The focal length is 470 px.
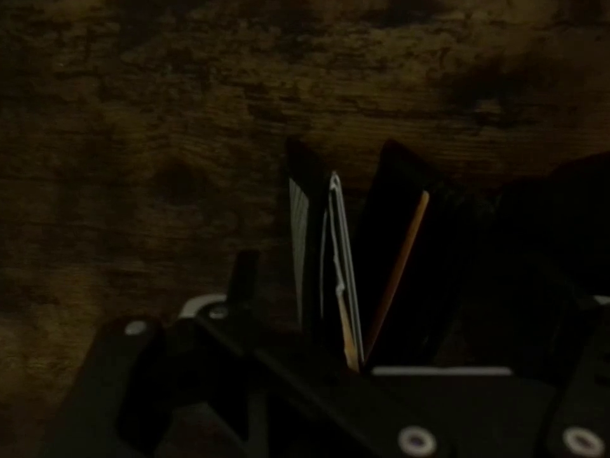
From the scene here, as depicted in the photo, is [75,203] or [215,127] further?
[75,203]

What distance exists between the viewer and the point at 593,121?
0.217 meters

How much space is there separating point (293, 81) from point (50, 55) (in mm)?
129

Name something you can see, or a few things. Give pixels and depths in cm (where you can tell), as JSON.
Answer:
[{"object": "tabletop", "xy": [115, 96], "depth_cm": 24.5}, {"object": "wallet", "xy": [386, 238]}]

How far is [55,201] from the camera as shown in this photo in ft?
0.892

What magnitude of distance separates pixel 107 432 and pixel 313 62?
7.51 inches

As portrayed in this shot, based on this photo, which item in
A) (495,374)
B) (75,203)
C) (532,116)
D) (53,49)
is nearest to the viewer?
(495,374)

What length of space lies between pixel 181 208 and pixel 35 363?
0.163 meters

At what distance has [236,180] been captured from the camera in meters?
0.251

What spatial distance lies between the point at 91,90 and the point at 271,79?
9.8 centimetres

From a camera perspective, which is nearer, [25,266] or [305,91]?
[305,91]

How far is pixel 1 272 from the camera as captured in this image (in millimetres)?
295

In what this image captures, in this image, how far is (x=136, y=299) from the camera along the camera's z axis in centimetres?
28.7

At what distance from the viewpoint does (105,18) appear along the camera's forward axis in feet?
0.764

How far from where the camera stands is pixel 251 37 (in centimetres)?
22.5

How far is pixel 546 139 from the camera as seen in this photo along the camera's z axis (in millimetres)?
222

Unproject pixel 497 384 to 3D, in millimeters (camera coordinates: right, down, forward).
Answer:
(38, 31, 92)

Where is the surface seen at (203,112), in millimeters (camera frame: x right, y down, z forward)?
(-53, -61, 241)
